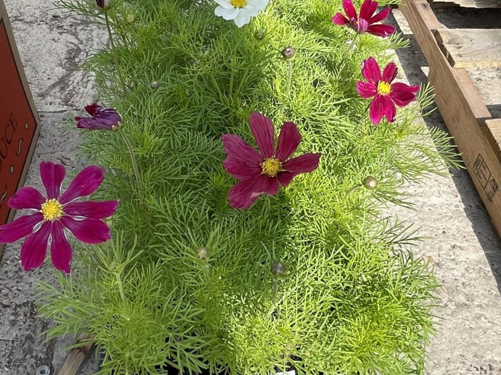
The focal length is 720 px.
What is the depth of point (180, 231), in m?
0.780
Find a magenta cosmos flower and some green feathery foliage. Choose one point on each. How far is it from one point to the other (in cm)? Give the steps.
Magenta cosmos flower: at (57, 217), depth ≈ 61.3 cm
Green feathery foliage: at (185, 184), depth ≈ 83.3 cm
Gap across the image ≈ 9.7 cm
Depth gap = 83.3 - 61.3 = 22.0 cm
Straight-line distance = sqrt(gap across the image^2 + depth gap^2) = sqrt(9.7^2 + 22.0^2) = 24.0 cm
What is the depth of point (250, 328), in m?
0.741
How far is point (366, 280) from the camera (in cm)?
78.4
